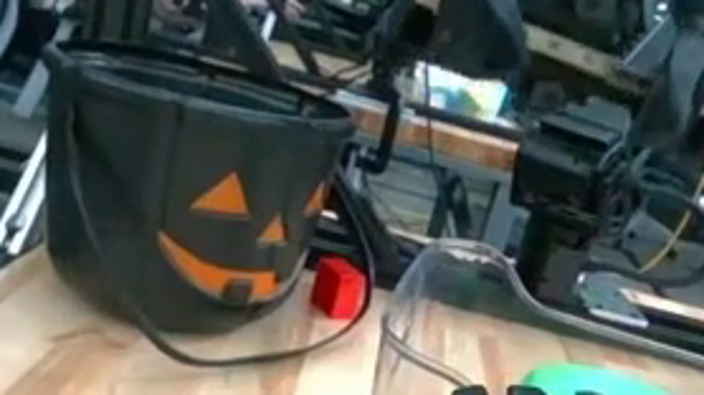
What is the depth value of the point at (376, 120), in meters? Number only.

1.573

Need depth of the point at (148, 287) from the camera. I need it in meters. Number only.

0.442

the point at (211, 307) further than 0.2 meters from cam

Yes.

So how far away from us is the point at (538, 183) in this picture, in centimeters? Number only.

61.5

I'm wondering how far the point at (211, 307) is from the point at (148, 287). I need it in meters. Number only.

0.035

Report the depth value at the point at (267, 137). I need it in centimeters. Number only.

42.3

